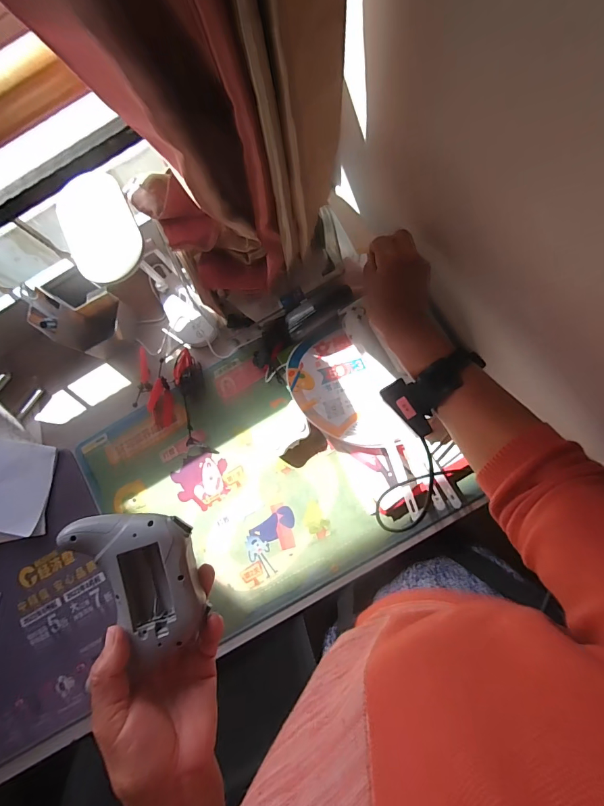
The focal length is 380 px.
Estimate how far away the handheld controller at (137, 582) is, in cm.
31.2
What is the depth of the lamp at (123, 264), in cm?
53.4
